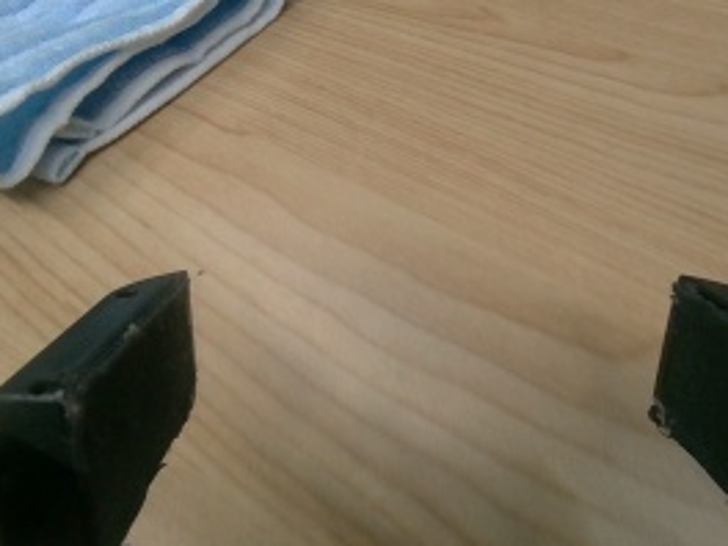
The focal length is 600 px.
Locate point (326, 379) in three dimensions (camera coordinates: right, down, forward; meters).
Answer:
(-0.009, 0.025, 0.140)

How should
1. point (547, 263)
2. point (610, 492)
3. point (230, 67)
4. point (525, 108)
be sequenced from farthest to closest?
1. point (230, 67)
2. point (525, 108)
3. point (547, 263)
4. point (610, 492)

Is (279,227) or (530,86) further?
(530,86)

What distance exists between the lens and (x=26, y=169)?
0.556 feet

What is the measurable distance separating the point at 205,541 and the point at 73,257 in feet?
0.289

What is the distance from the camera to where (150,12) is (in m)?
0.194

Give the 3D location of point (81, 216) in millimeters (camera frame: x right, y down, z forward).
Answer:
(-82, -16, 174)

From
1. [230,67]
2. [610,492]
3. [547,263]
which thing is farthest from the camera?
[230,67]

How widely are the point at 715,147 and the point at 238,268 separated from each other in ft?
0.468

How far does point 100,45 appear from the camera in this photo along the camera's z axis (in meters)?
0.178

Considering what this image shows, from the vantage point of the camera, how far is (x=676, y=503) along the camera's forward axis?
0.395 feet

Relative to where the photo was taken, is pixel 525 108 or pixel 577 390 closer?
pixel 577 390

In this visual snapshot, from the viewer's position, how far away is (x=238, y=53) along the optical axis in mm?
215

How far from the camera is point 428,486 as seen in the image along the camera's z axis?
0.125 metres

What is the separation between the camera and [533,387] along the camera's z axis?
13.7 centimetres

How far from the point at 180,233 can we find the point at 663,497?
0.443 ft

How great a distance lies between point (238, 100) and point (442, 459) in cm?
13.4

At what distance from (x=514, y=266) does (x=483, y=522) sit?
0.065 metres

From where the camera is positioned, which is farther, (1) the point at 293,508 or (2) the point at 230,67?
(2) the point at 230,67

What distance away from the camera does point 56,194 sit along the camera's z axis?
0.180m

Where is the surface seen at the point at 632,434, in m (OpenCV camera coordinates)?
(0.058, 0.035, 0.129)

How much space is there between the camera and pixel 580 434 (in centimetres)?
13.0

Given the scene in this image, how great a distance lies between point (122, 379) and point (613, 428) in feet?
0.340
